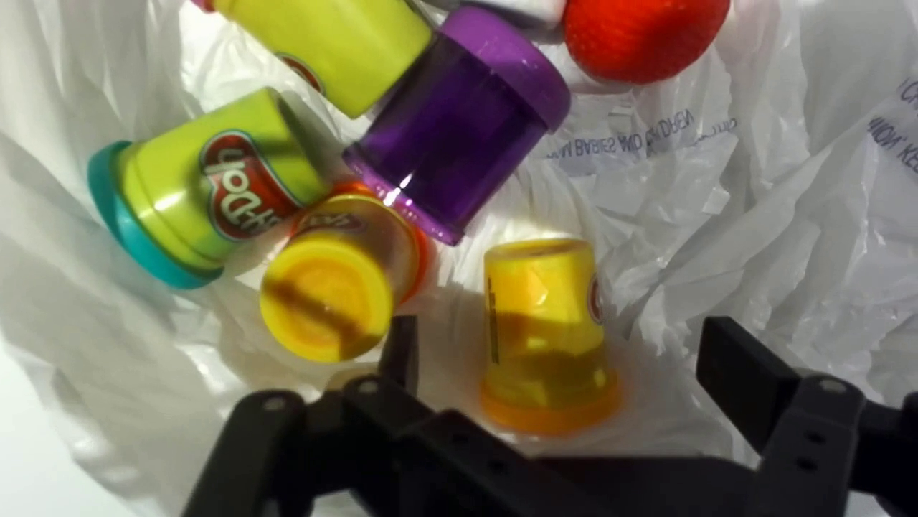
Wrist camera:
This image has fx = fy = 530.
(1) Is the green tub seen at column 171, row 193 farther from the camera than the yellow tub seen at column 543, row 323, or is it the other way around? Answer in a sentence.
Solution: It would be the yellow tub.
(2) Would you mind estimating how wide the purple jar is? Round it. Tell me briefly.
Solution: About 5 centimetres.
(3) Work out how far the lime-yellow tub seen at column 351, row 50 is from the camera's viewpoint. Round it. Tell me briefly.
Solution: Roughly 14 centimetres from the viewpoint.
